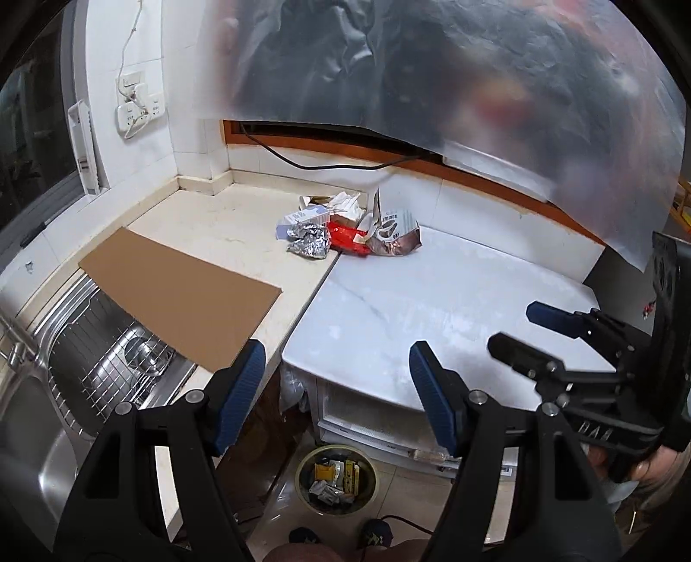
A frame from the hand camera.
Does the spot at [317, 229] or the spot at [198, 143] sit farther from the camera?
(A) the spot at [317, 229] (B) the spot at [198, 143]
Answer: B
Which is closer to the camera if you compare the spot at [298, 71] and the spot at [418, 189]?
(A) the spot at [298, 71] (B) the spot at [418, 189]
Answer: A
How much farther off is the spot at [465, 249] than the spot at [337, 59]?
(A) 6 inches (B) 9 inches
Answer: A
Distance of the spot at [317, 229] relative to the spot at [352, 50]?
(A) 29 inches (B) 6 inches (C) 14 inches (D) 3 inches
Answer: C
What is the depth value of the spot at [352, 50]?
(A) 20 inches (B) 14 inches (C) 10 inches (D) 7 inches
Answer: B
